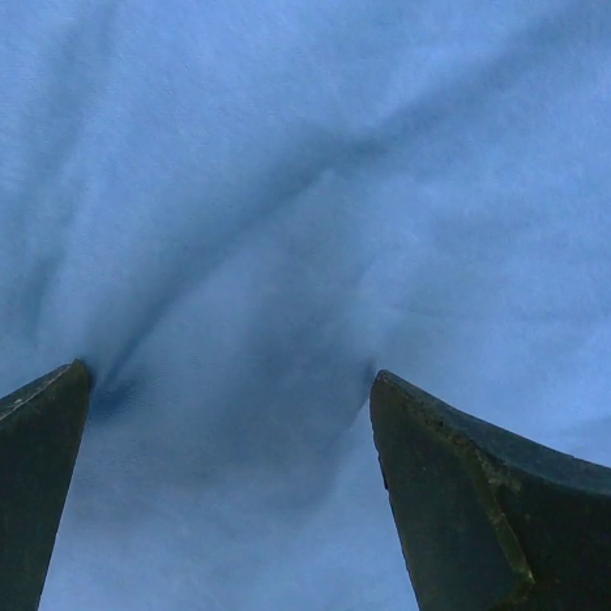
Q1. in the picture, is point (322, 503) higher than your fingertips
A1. no

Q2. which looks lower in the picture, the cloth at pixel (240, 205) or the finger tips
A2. the finger tips

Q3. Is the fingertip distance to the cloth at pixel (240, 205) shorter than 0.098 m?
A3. yes

